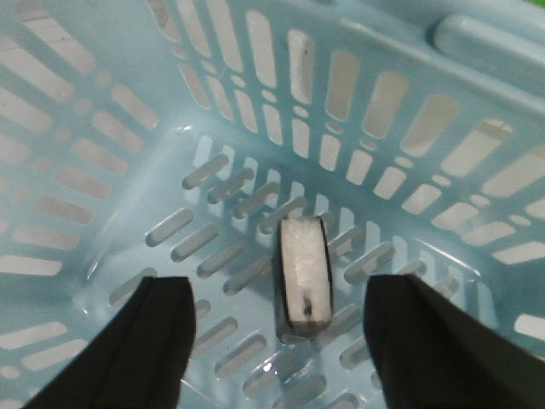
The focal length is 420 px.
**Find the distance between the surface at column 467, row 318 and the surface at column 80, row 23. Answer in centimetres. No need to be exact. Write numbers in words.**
twenty centimetres

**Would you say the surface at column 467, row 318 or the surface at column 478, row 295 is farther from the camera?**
the surface at column 478, row 295

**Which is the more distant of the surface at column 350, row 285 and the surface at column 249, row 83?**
the surface at column 350, row 285

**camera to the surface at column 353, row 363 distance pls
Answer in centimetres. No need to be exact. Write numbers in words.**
twenty-six centimetres

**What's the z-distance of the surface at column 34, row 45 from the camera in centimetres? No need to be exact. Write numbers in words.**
nineteen centimetres

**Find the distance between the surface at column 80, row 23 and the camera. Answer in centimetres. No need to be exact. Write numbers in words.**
twenty centimetres

